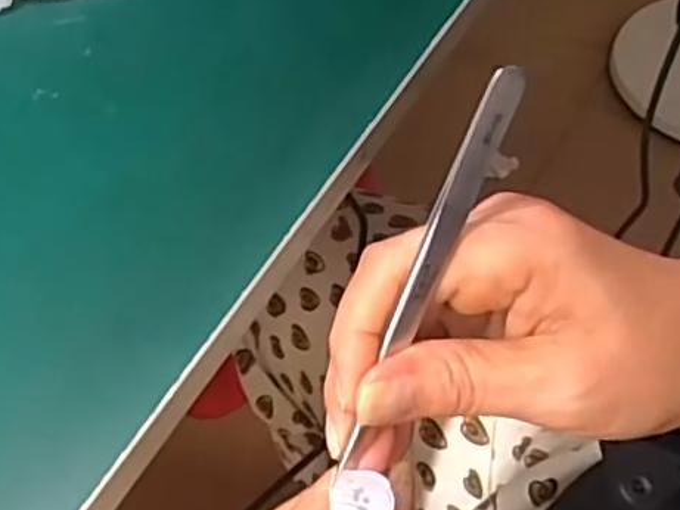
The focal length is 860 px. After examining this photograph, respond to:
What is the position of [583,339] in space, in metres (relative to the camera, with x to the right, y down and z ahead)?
(0.065, 0.023, 0.249)

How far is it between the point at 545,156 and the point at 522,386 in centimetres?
98.2

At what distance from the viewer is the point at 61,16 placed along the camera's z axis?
1.155ft

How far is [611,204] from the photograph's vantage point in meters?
1.19

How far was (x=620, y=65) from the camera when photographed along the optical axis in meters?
1.20

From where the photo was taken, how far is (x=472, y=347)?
0.25 metres

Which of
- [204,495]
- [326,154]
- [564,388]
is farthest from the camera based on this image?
[204,495]

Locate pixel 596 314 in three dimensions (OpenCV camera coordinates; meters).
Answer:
(0.068, 0.016, 0.247)

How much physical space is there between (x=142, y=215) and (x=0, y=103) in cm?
8.1

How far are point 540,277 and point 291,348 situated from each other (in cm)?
34.9

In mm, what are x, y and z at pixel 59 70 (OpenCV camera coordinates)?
(-115, -76, 337)

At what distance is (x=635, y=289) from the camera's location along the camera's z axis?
0.25m

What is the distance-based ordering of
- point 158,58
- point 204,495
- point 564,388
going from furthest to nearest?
point 204,495 > point 158,58 > point 564,388

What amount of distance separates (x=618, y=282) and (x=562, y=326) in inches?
0.75

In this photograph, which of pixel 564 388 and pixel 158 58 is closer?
pixel 564 388

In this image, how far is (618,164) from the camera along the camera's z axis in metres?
1.18

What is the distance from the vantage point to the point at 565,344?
25.0 cm

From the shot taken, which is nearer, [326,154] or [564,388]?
[564,388]

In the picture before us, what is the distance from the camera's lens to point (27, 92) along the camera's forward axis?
0.33m

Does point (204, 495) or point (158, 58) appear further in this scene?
point (204, 495)

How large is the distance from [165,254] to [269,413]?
0.33m

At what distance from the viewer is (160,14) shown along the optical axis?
1.180 ft

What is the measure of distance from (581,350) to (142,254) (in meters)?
0.15
